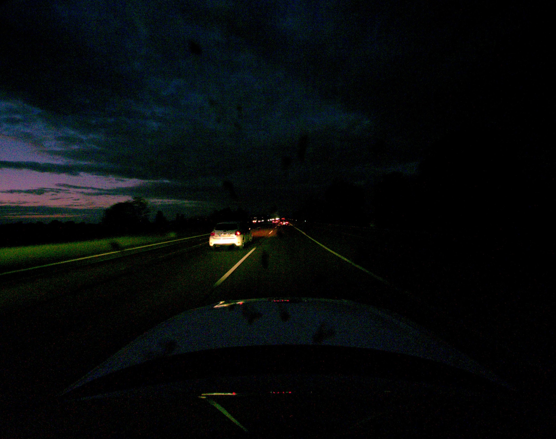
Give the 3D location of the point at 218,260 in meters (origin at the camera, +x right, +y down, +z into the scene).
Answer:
(-2.43, 1.61, 8.02)

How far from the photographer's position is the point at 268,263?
7352mm

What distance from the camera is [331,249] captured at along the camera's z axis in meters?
10.3

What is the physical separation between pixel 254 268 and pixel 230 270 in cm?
70

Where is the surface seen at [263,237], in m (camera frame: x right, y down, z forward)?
(-1.55, 1.64, 17.69)

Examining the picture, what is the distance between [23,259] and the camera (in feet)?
25.0

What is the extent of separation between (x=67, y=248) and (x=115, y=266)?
6055 millimetres

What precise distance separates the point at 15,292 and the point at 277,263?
18.8 ft

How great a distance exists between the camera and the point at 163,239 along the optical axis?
16.8m

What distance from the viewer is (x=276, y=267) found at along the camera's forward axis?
6.57 m

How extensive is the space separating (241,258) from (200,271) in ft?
7.34

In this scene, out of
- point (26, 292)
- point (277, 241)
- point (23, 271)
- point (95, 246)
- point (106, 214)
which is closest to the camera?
point (26, 292)

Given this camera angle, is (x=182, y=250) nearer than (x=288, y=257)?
No

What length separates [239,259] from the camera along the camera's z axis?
8.15m

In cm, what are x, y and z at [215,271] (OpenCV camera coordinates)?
(-195, 156, 613)

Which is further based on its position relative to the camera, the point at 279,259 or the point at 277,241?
the point at 277,241

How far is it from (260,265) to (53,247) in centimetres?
906

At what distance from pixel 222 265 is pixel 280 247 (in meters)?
4.88

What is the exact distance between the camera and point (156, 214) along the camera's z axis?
182ft

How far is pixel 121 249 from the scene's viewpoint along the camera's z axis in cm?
1190

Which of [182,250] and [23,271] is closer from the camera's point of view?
[23,271]

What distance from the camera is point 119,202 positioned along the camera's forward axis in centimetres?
4321

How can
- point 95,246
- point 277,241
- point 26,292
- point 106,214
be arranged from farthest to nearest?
1. point 106,214
2. point 277,241
3. point 95,246
4. point 26,292
